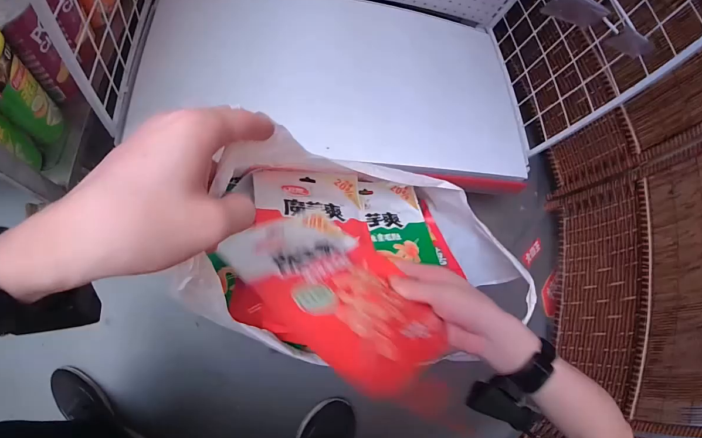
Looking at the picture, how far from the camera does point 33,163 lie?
0.336 metres

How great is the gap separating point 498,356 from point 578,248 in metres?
0.562

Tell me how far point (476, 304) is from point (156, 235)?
0.292 meters

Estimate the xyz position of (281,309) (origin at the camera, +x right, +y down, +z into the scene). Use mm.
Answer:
(-58, 78, 299)

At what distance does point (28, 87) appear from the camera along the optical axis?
0.907ft

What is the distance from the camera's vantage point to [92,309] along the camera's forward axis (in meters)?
0.170

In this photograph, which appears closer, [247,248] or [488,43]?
[247,248]

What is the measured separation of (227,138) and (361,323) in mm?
188

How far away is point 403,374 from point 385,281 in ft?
0.374

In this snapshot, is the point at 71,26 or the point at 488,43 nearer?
the point at 71,26

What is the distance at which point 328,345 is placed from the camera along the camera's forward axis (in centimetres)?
26.3

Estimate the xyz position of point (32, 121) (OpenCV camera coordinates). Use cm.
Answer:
(-41.5, -12.5, 32.2)

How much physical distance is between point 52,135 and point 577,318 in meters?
1.049

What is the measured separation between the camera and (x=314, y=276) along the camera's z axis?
1.098 feet

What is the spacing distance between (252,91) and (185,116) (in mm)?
389

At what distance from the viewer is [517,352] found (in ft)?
1.032

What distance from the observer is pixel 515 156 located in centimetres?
62.3

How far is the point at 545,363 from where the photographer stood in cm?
30.2

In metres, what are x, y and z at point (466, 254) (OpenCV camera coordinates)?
(0.175, 0.054, 0.524)

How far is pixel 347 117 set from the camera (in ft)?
1.775
